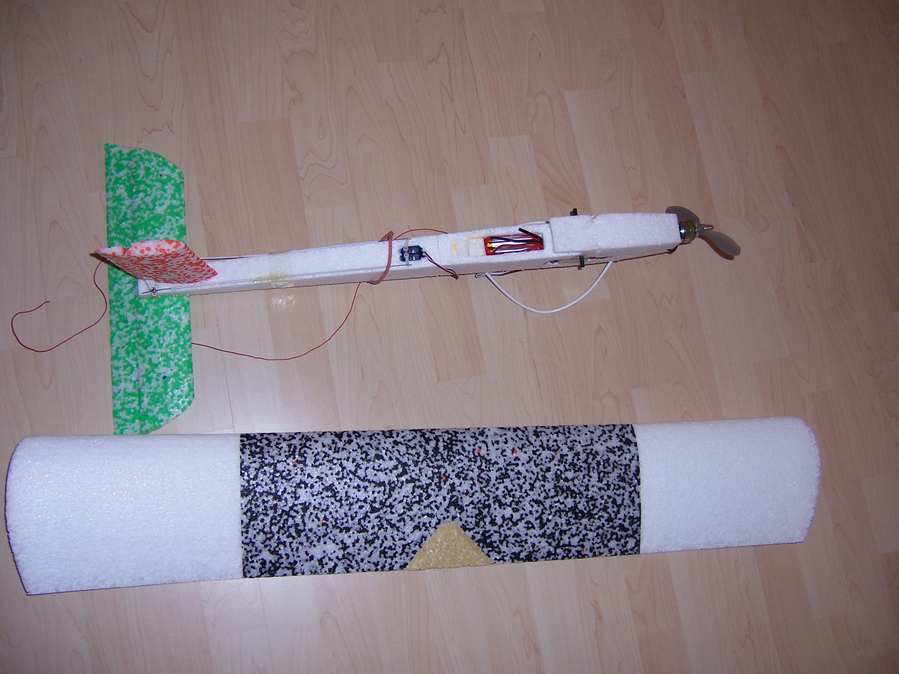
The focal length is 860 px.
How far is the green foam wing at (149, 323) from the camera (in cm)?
101.2
